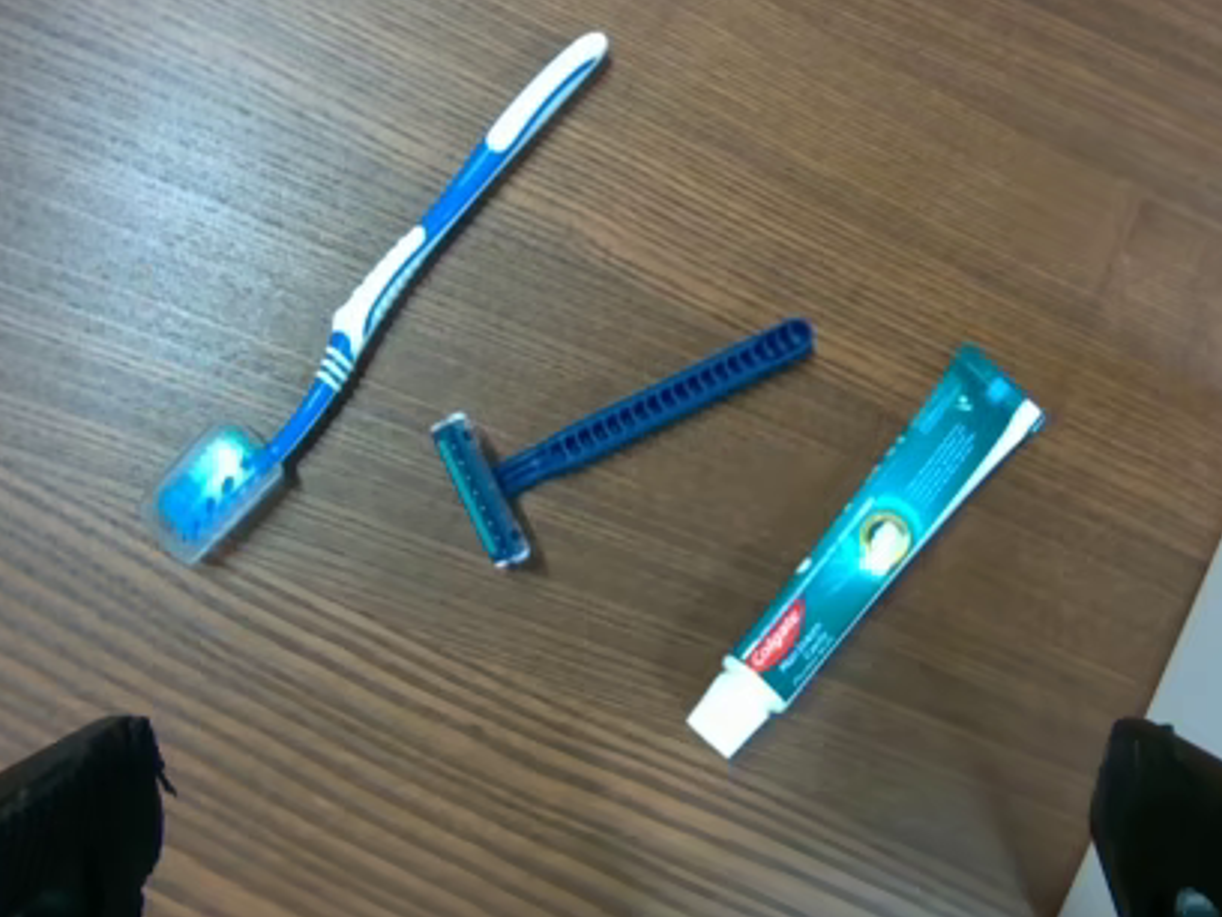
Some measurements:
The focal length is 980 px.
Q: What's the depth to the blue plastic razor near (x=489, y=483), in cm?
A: about 26.8 centimetres
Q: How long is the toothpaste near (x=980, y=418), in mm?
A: about 142 millimetres
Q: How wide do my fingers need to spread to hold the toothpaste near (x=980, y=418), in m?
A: about 0.024 metres
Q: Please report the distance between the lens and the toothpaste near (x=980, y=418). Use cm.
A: about 29.5 centimetres
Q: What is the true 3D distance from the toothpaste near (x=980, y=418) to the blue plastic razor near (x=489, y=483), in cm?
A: about 14.9 centimetres
